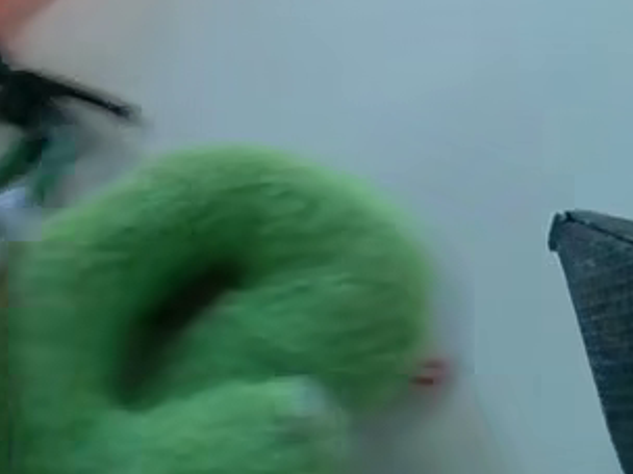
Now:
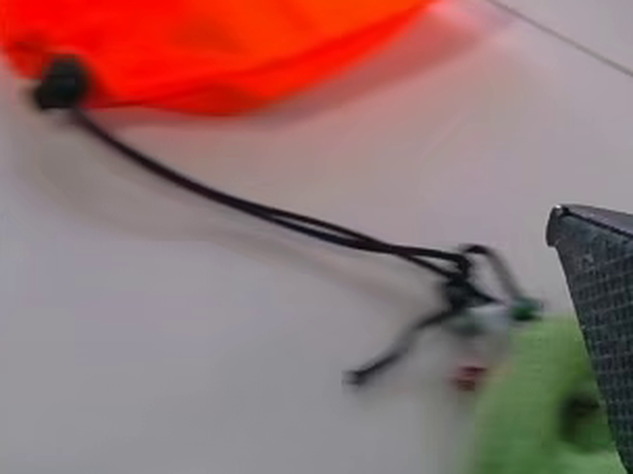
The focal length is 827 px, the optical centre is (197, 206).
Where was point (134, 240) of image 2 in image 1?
out of view
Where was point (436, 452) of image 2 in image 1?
out of view
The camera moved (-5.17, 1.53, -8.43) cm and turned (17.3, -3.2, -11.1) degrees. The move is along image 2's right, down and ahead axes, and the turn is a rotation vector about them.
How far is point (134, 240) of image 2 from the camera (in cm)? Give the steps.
In image 1: out of view, so can't triangulate
Depth ≈ 22.3 cm
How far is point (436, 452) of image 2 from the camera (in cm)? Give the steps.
In image 1: out of view, so can't triangulate
Depth ≈ 17.6 cm
